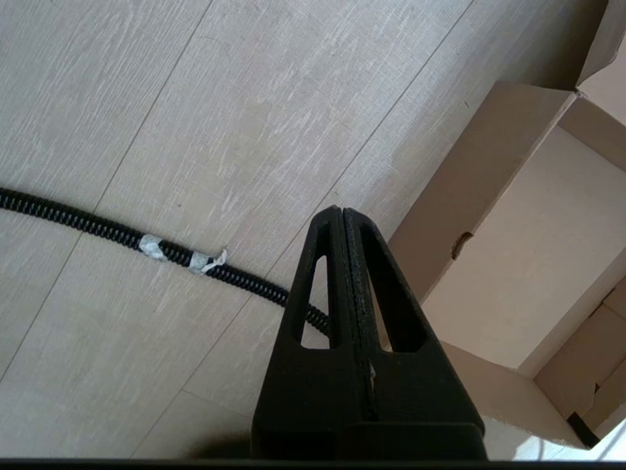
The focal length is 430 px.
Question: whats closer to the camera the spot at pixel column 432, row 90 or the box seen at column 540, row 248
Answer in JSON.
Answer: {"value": "spot at pixel column 432, row 90"}

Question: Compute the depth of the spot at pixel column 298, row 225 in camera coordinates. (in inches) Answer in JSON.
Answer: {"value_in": 19.4}

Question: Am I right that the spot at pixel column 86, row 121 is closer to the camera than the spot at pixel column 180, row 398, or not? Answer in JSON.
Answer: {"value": true}

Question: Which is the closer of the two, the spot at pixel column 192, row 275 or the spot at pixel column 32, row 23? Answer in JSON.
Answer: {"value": "spot at pixel column 32, row 23"}

